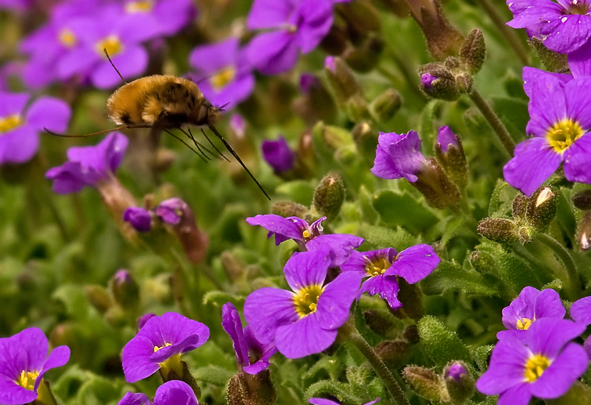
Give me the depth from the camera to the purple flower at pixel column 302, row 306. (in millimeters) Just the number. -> 102
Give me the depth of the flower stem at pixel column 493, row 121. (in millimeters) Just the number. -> 115
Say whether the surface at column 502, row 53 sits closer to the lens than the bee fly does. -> no
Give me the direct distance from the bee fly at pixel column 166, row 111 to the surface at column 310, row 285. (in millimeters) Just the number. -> 28
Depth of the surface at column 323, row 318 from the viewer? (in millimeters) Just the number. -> 97
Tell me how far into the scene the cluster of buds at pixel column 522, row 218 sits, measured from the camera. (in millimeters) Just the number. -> 105
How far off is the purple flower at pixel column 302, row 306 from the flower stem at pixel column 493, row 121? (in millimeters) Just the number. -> 31
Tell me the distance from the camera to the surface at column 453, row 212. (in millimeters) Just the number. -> 115
